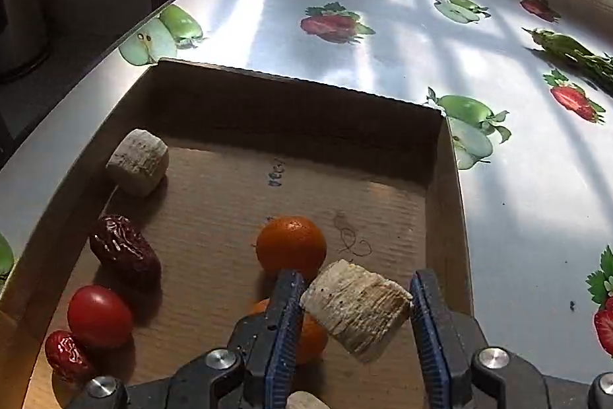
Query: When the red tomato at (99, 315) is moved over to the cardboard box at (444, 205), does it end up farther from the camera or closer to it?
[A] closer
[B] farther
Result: B
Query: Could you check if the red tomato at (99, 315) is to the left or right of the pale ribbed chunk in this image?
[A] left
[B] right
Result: A
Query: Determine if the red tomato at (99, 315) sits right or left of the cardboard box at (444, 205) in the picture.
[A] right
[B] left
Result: B
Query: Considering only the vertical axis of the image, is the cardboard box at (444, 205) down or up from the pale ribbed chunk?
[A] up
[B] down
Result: A
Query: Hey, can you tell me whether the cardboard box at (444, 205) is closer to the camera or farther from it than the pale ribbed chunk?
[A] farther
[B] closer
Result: A
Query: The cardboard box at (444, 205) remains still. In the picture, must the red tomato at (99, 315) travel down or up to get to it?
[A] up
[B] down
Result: A
